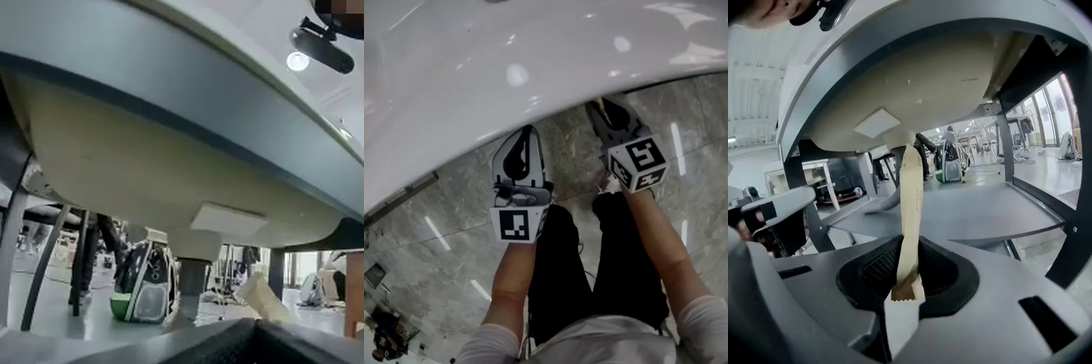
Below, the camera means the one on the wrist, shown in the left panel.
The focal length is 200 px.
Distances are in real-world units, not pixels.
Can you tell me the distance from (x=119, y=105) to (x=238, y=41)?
0.106m

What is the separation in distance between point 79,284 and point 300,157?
3.593 ft

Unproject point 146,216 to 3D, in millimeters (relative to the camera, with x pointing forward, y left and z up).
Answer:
(278, 47, -44)

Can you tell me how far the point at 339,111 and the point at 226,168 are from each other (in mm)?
5816

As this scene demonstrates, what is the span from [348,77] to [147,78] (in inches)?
99.00

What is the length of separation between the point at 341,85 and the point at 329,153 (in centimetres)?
561.0

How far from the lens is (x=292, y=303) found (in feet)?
5.865

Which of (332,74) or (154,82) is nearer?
(154,82)

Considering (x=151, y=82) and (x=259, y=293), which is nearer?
(x=151, y=82)

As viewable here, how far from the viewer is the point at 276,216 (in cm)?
23.5

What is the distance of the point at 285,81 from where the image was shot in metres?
0.164

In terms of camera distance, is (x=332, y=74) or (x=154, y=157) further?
(x=332, y=74)

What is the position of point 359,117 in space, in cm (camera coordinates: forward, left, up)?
(357.2, -385.8, 170.9)

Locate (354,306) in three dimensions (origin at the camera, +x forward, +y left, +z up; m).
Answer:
(0.599, -0.761, -0.561)

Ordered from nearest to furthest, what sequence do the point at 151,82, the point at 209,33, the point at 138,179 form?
the point at 151,82, the point at 209,33, the point at 138,179

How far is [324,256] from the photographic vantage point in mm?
3473

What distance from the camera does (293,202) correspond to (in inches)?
8.21

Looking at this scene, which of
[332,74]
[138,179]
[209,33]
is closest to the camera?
[209,33]

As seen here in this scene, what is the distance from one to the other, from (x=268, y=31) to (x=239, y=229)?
5.351 meters

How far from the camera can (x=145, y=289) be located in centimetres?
89.4

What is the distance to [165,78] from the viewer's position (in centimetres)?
12.8

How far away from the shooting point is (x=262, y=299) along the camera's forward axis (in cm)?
20.2

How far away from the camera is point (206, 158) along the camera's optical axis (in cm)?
16.6
